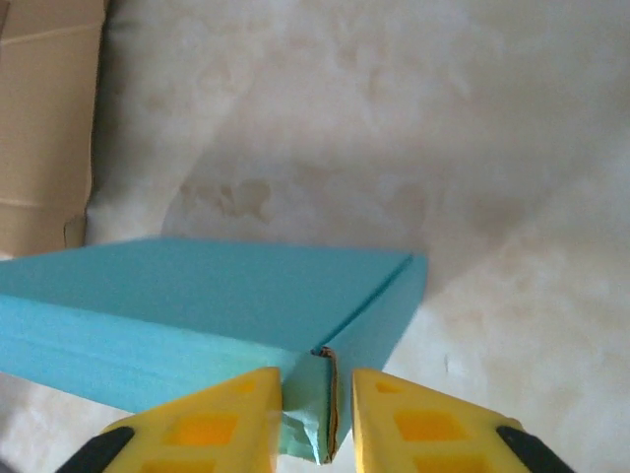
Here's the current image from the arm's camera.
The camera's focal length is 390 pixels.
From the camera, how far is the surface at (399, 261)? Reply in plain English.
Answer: 191 millimeters.
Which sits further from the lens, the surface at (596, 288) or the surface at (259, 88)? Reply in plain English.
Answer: It would be the surface at (259, 88).
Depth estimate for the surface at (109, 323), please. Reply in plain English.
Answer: Depth: 121 millimeters.
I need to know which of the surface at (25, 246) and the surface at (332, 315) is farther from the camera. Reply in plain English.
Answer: The surface at (25, 246) is further.
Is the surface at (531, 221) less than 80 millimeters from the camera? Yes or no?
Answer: no
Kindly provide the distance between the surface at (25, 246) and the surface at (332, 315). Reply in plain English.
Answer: I get 352 millimeters.
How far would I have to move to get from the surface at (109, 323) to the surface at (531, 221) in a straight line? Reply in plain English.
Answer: approx 186 millimeters
